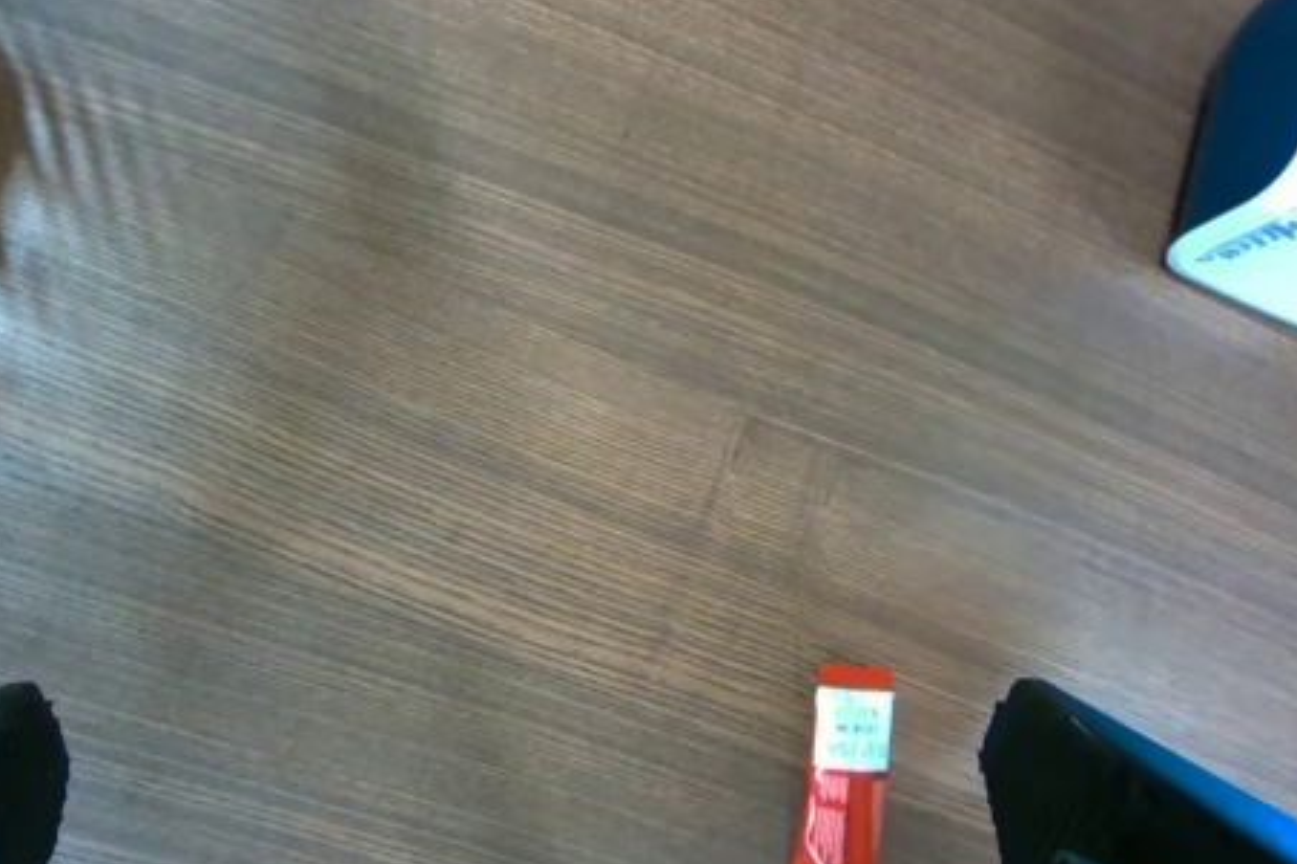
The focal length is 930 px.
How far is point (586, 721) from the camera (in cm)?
29.6
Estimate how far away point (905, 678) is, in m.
0.317
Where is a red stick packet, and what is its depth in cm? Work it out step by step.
Position in the image: (850, 762)
Endpoints: (807, 791), (885, 797)
Size in the image = √((885 - 807)² + (797 - 791)²) = 78 px
Physical size ≈ 2.7 cm
Distance = focal length × physical size / size in the image = 930 × 2.7 / 78 = 32.2 cm
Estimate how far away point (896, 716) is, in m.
0.315
